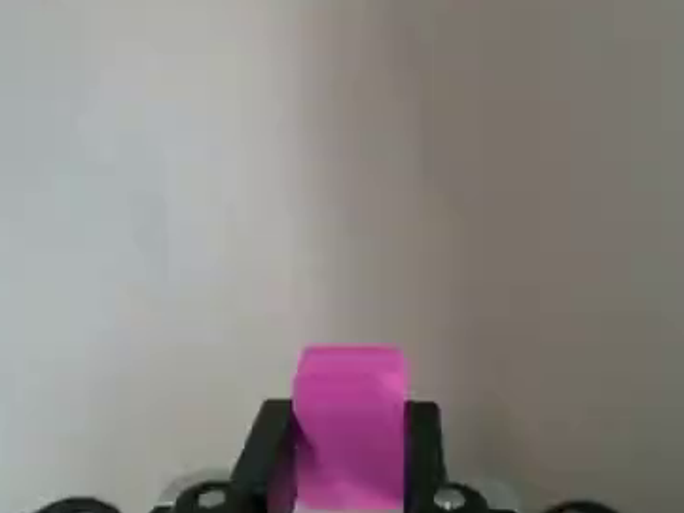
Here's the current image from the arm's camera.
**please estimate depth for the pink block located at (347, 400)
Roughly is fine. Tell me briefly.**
About 14 centimetres.

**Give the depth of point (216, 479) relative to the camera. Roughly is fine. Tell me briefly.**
Roughly 12 centimetres.

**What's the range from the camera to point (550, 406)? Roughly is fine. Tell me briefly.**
Roughly 25 centimetres from the viewpoint.

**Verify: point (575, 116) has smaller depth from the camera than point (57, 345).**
Yes.

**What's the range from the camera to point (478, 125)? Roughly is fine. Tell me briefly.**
22 centimetres.

